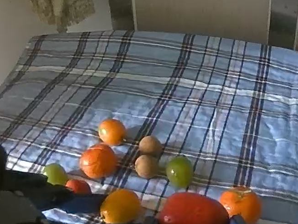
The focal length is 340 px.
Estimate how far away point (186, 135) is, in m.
0.410
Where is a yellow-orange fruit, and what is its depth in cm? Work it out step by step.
Pixel: (121, 206)
Edges: (101, 217), (139, 198)
Span in pixels = sqrt((139 - 101)^2 + (217 - 198)^2) = 42 px
Real span: about 3.9 cm
Distance = focal length * real span / span in pixels = 340 * 3.9 / 42 = 31.6 cm
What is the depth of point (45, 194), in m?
0.261
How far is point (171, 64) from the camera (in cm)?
53.4
